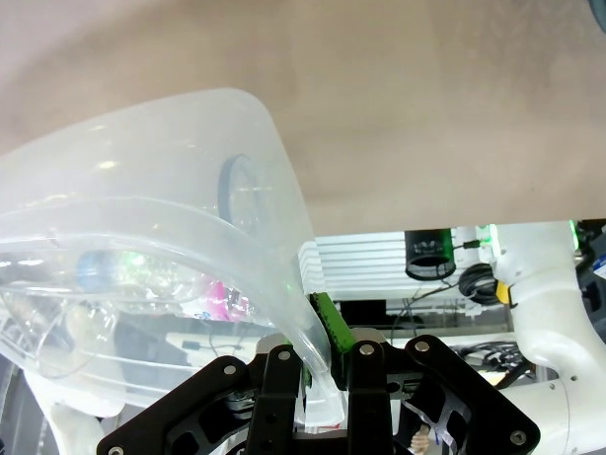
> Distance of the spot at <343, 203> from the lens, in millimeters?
The depth is 349 mm.
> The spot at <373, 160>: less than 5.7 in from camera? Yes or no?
no
